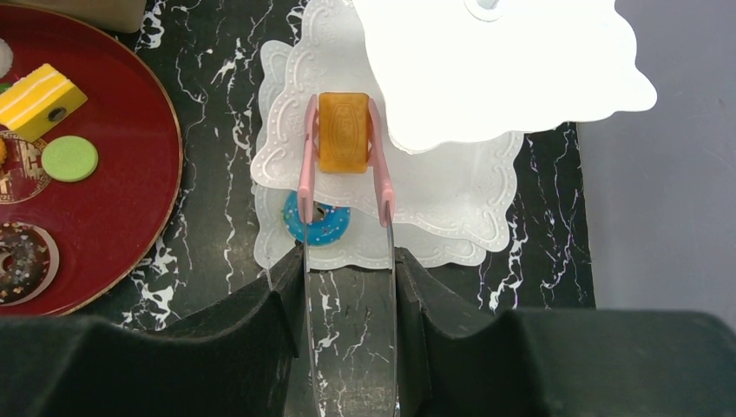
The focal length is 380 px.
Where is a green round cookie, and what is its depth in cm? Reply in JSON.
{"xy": [69, 152], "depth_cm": 34.8}
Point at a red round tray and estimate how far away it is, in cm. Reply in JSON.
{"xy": [103, 213], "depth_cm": 35.2}
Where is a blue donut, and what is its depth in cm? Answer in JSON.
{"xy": [325, 229], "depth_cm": 37.0}
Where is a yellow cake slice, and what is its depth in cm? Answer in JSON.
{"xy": [42, 99], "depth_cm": 33.3}
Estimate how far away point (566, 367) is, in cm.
3.1
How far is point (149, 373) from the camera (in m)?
0.043
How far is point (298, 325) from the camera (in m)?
0.121
